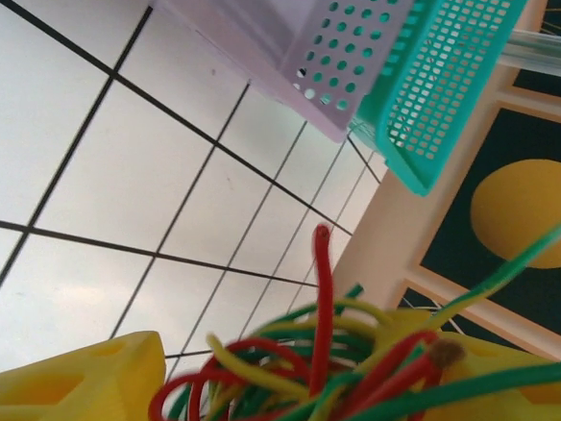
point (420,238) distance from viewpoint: 65.2 centimetres
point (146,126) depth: 24.7 centimetres
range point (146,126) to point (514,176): 59.6 centimetres
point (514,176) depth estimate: 61.1 centimetres
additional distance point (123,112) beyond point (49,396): 15.8 centimetres
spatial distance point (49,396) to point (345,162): 46.1 centimetres
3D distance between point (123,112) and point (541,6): 64.1 centimetres
